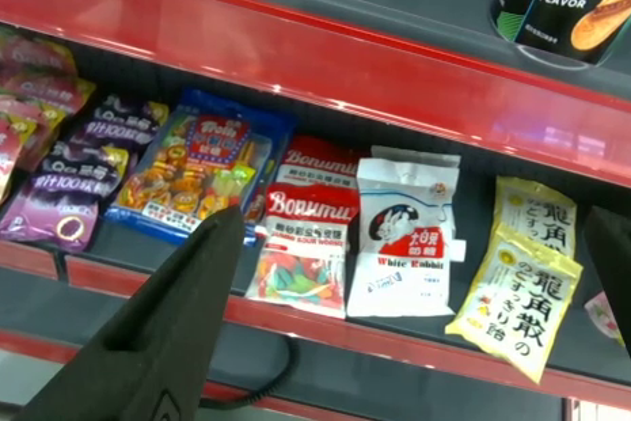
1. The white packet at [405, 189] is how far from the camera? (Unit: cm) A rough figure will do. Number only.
62
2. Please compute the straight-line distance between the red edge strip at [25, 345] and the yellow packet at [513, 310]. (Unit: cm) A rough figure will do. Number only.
94
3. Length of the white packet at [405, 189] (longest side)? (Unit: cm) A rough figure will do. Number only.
21
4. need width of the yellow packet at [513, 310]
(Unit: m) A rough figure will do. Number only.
0.13
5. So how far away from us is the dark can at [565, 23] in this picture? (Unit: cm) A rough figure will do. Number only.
20
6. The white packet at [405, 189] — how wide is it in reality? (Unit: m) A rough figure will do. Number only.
0.12
